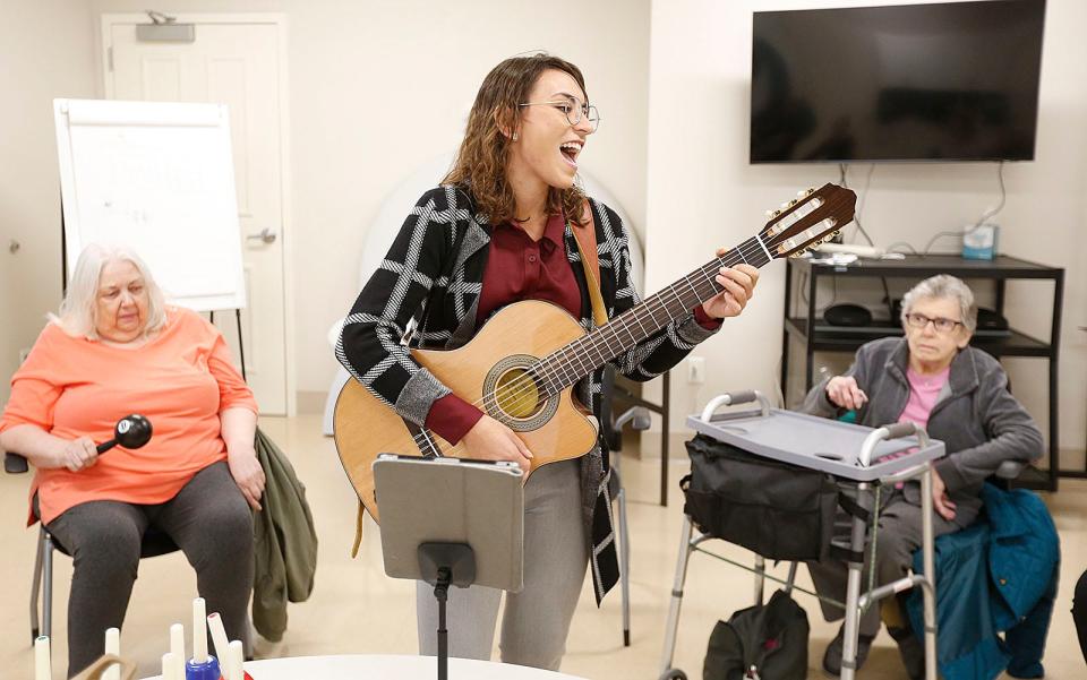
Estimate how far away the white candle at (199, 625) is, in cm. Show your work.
Opposite edges: (200, 597), (199, 661)
Real span ≈ 6.3 cm
Span in the image = √((200 - 199)² + (661 - 597)²) = 64 px
Focal length ≈ 1010 px
Distance = focal length · real span / span in the image = 1010 · 6.3 / 64 = 99.4 cm
